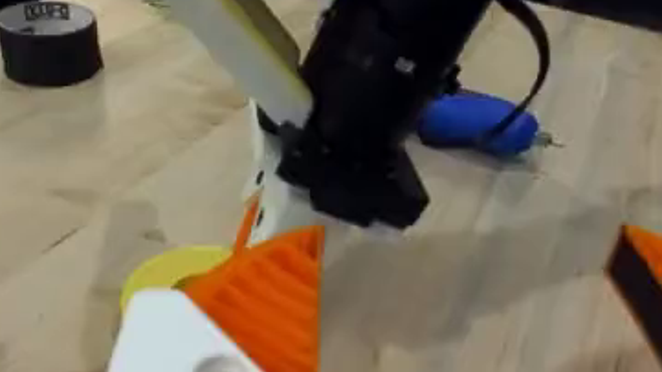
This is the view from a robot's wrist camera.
Q1. what depth is the yellow disc at column 182, row 264 at
In cm, please. Round it. Write numbers in words.
A1. Thirty-nine centimetres.

Q2. What's the distance to the black tape roll from the camera position in cm? Round it. Write numbers in words.
A2. Fifty-seven centimetres.

Q3. Estimate, in the real 3D scene, the distance from the black tape roll at column 46, row 30 to the yellow disc at column 182, row 264. In cm, please. Round it. Write numbers in words.
A3. Thirty centimetres.

